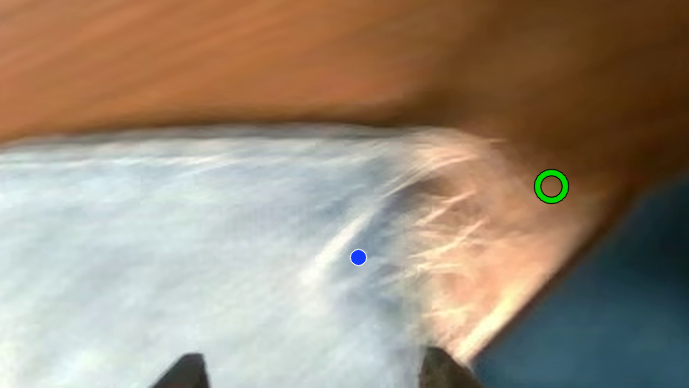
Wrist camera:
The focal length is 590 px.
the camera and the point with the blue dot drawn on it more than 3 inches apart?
yes
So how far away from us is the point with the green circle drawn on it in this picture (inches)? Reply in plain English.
Somewhere near 4.7 inches.
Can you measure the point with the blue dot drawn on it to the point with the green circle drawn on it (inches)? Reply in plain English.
1.9 inches
